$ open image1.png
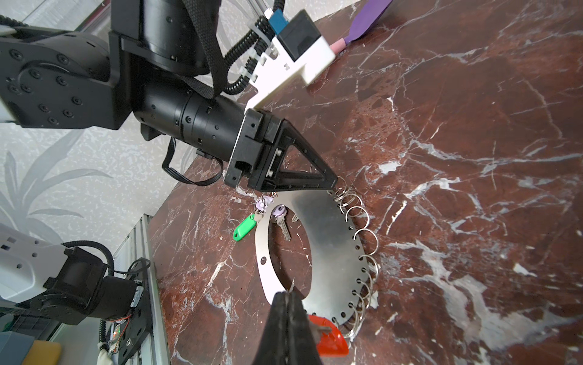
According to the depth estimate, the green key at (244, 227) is 12.1 inches from the camera.
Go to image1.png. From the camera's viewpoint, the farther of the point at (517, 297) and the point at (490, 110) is the point at (490, 110).
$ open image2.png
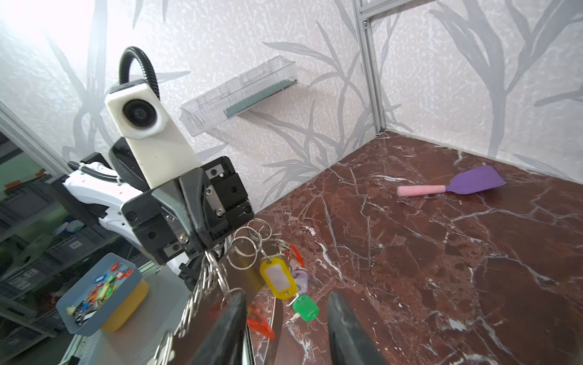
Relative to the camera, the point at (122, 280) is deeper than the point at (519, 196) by 9.1 inches.
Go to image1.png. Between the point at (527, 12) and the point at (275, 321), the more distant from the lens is the point at (527, 12).
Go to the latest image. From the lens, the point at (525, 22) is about 15.2 inches away.
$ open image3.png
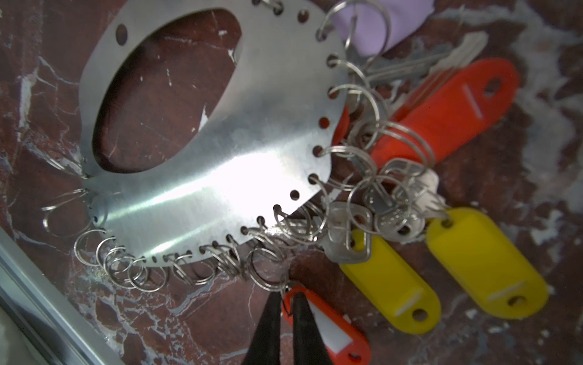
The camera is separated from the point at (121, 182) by 4.7 inches.
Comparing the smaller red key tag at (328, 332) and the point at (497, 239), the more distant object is the smaller red key tag at (328, 332).
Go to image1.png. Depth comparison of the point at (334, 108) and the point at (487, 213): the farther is the point at (334, 108).
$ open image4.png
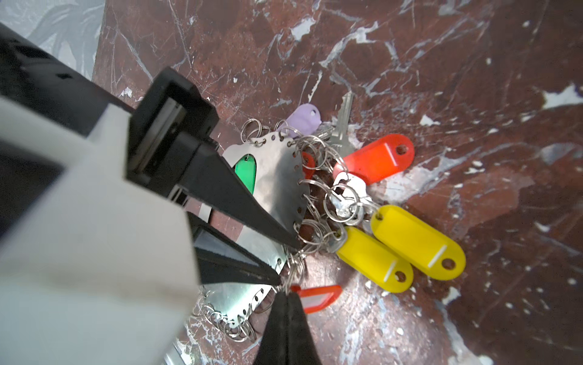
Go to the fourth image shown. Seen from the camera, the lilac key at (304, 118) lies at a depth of 6.4 inches.
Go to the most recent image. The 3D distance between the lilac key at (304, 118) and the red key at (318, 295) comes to 4.7 inches.
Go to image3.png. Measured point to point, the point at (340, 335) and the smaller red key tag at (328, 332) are 0.2 inches apart.
